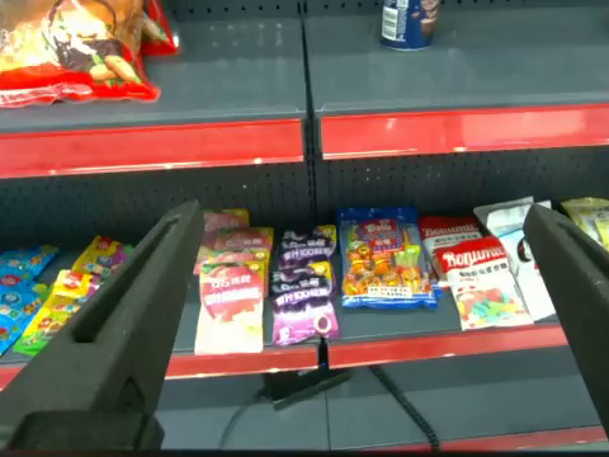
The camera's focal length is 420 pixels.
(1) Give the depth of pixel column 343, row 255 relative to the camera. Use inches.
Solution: About 29.6 in.
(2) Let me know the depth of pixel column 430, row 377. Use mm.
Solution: Roughly 1013 mm from the viewpoint.
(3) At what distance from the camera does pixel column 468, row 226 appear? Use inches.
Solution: Somewhere near 31.4 in.
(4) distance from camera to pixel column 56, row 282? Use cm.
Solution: Estimated at 80.0 cm.
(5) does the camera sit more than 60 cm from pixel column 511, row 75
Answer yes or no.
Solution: no
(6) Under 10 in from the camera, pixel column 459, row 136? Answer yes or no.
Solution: no
